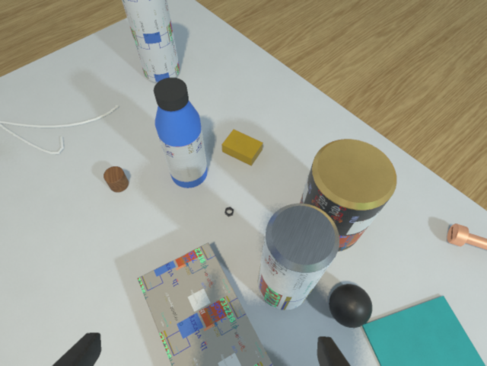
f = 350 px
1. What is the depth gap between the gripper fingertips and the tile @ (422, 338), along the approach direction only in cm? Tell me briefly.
20.6 cm ahead.
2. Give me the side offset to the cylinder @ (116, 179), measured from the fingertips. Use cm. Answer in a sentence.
That's 13.6 cm left.
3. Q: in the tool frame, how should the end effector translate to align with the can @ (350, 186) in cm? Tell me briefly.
10.1 cm right and 1.7 cm up, then it's aligned.
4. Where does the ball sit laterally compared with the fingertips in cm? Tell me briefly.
10.6 cm right.
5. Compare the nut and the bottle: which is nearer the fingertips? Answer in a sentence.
The bottle sits closer.
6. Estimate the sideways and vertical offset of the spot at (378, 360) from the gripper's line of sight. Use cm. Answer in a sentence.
Go 13.6 cm right and 14.8 cm down.
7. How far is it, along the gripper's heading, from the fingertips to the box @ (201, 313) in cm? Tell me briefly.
Approx. 19.1 cm.
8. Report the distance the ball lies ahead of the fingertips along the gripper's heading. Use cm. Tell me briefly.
19.3 cm in the pointing direction.
